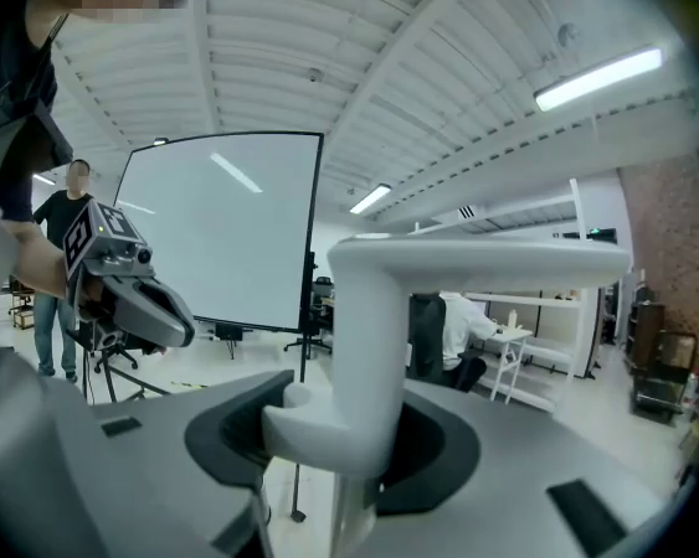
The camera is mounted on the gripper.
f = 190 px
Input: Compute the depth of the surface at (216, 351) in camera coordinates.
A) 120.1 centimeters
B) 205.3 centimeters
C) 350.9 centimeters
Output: B) 205.3 centimeters
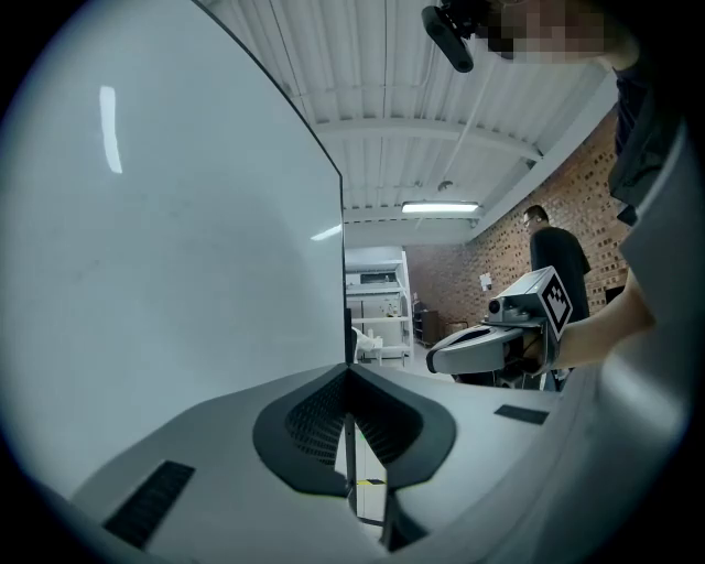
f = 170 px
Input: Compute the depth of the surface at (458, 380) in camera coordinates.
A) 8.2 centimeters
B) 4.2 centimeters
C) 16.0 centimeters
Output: C) 16.0 centimeters
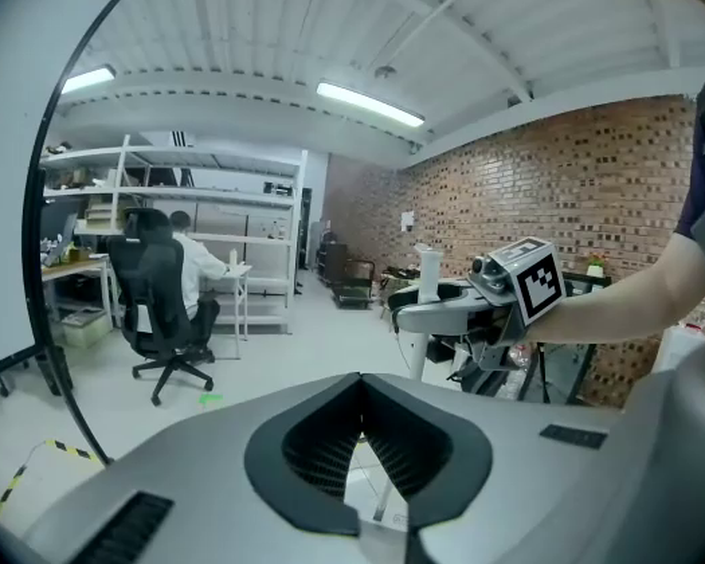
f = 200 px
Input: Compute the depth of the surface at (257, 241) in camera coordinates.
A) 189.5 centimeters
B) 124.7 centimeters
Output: A) 189.5 centimeters
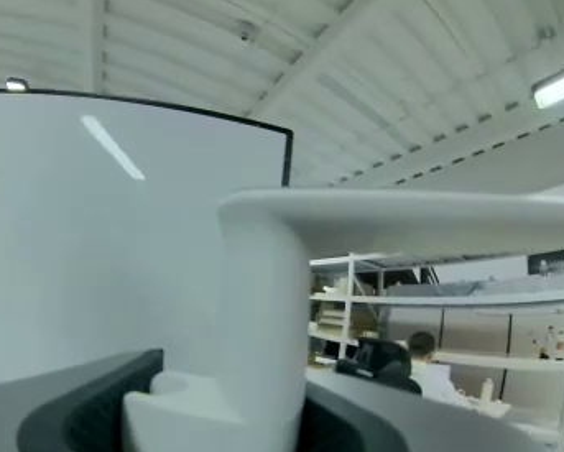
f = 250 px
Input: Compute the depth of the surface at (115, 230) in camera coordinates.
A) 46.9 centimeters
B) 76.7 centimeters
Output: A) 46.9 centimeters
